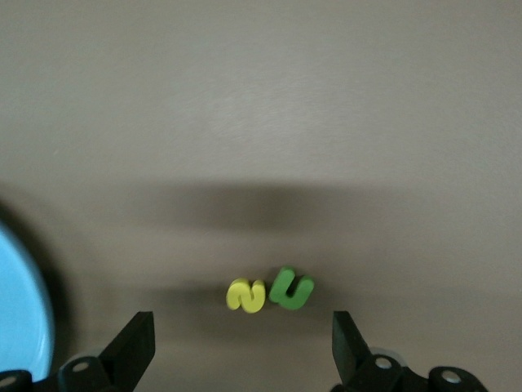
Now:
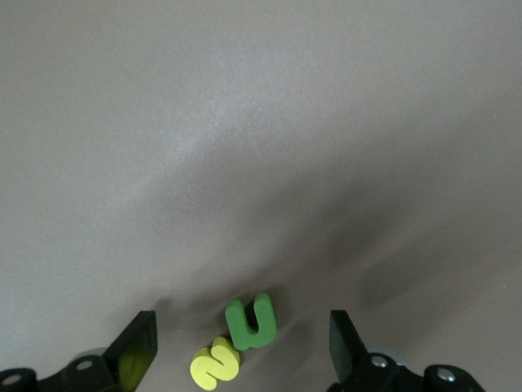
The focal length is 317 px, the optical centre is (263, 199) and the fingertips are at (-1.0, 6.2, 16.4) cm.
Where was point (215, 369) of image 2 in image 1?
[246, 299]
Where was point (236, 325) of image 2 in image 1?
[283, 283]
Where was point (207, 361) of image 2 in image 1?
[245, 290]
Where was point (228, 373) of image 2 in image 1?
[252, 307]
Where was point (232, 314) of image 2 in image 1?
[285, 274]
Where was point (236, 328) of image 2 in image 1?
[281, 285]
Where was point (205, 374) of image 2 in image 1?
[236, 296]
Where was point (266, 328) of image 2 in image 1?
[298, 299]
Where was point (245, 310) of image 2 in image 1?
[294, 278]
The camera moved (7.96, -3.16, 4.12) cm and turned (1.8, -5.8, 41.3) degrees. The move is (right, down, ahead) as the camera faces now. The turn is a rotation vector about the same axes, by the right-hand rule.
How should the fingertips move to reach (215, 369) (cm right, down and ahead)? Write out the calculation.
Match in image 1: (246, 299)
Lens distortion: small
Corrected for the turn = (246, 299) rotated by (-1.8, 5.8, -41.3) degrees = (351, 285)
Parallax in x = 351 − 215 = 136 px
Pixels from centre = 351 − 263 = 88 px
Depth = (focal length × move right − pixels from centre × move ahead) / parallax = (317 × 7.96 − 88 × 4.12) / 136 = (2523.32 − 362.56) / 136 = 2160.76 / 136 = 15.9 cm
Right of the camera = (x − centre x) × depth / focal length = (215 − 263) × 15.9 / 317 = -2.4 cm
Down from the camera = (y − centre y) × depth / focal length = (369 − 199) × 15.9 / 317 = 8.5 cm
Offset = (right, down, depth) − fingertips = (-2.4, 8.5, 15.9) − (-1.0, 6.2, 16.4) = (-1.4, 2.3, -0.5) cm
Between the fingers? no
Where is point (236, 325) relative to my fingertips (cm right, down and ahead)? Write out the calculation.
Match in image 1: (283, 283)
Lens distortion: small
Corrected for the turn = (283, 283) rotated by (-1.8, 5.8, -41.3) degrees = (369, 248)
Parallax in x = 369 − 236 = 133 px
Pixels from centre = 369 − 263 = 106 px
Depth = (focal length × move right − pixels from centre × move ahead) / parallax = (317 × 7.96 − 106 × 4.12) / 133 = (2523.32 − 436.72) / 133 = 2086.6 / 133 = 15.7 cm
Right of the camera = (x − centre x) × depth / focal length = (236 − 263) × 15.7 / 317 = -1.3 cm
Down from the camera = (y − centre y) × depth / focal length = (325 − 199) × 15.7 / 317 = 6.2 cm
Offset = (right, down, depth) − fingertips = (-1.3, 6.2, 15.7) − (-1.0, 6.2, 16.4) = (-0.3, 0.0, -0.7) cm
Between the fingers? yes
